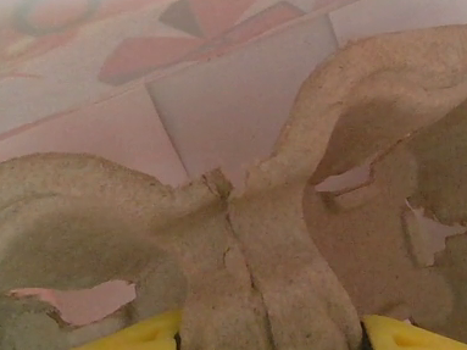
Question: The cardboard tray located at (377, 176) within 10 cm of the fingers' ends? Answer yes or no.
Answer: Yes

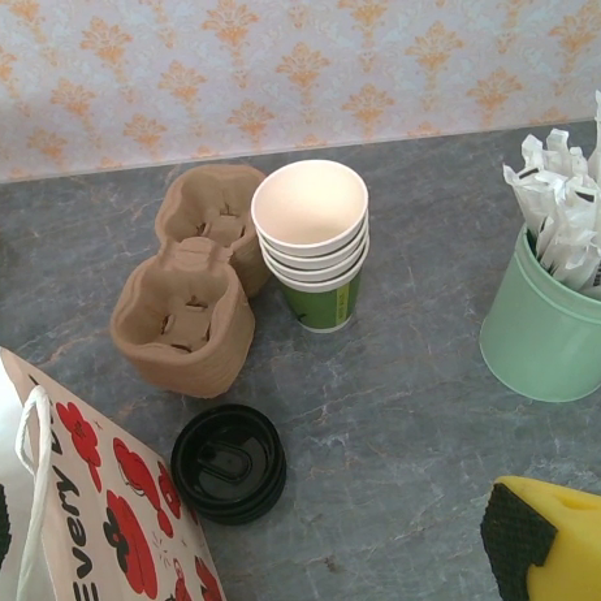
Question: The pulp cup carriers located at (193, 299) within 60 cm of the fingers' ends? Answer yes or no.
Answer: Yes

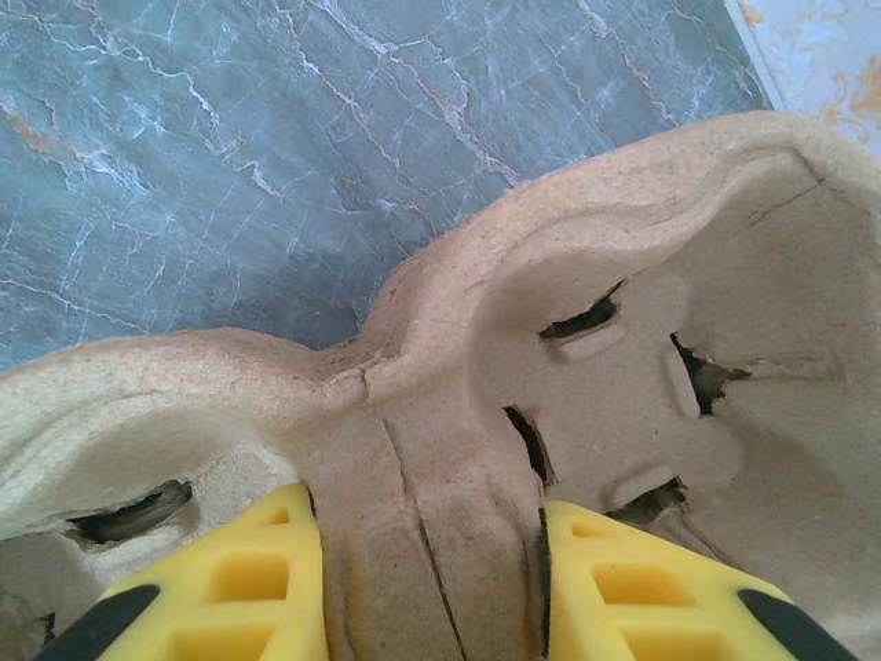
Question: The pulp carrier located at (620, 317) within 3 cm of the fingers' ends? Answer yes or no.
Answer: No

